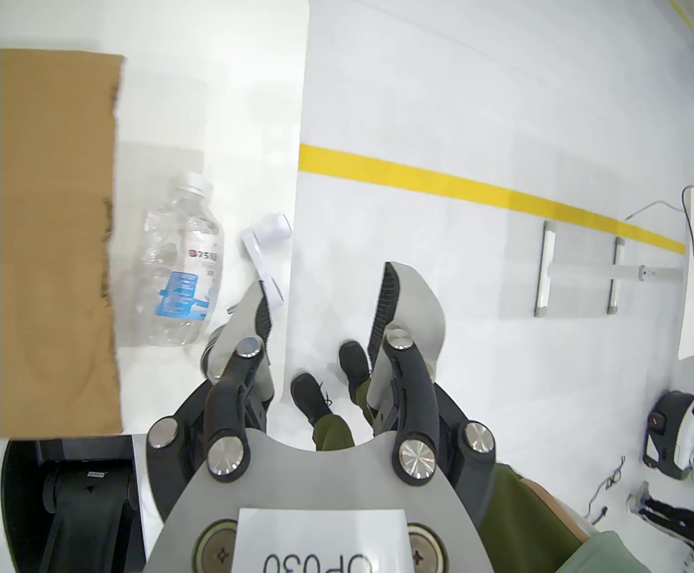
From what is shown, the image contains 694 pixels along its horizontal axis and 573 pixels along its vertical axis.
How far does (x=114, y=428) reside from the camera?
15.4 cm

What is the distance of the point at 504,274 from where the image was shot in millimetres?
1278

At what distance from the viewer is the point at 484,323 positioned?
4.105 ft

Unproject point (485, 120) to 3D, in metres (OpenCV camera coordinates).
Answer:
(0.762, -0.795, 1.213)

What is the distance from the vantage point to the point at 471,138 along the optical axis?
119.3cm

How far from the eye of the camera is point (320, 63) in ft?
3.106

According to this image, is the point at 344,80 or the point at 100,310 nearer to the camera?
the point at 100,310

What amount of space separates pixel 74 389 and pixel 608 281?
2.478m

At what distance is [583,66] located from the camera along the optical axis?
1.421 metres

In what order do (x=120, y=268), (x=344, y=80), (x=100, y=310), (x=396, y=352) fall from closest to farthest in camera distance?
(x=396, y=352) < (x=100, y=310) < (x=120, y=268) < (x=344, y=80)

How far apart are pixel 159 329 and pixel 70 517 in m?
0.684

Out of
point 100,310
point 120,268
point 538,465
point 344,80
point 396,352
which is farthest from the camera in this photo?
point 538,465

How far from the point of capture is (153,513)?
55.6 centimetres

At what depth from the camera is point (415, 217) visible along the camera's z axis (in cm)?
111.9

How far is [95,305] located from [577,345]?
2177 millimetres

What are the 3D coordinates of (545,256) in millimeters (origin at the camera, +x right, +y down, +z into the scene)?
(1157, -137, 1330)

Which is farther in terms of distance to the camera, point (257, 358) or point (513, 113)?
point (513, 113)

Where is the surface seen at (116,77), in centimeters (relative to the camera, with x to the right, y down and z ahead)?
(-11.3, -10.9, 12.8)

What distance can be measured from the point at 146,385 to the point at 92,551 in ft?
2.070

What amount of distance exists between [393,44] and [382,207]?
71.0 cm

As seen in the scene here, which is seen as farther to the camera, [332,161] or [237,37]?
[332,161]

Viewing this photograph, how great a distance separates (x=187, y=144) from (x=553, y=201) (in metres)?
1.810

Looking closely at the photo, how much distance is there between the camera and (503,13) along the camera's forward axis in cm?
121.6
